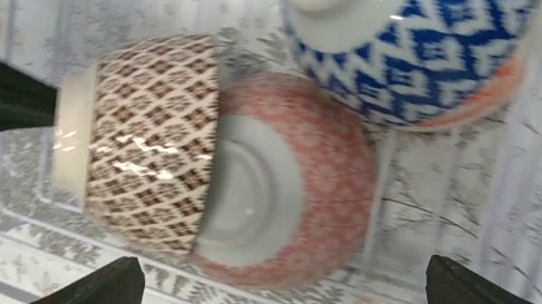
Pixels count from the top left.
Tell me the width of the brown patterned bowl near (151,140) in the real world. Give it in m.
About 0.07 m, judging by the image.

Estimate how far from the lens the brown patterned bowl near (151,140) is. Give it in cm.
It's roughly 20 cm from the lens.

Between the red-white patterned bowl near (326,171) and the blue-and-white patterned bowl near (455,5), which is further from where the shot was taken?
the red-white patterned bowl

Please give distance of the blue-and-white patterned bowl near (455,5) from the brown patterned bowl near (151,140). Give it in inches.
That's roughly 5 in.

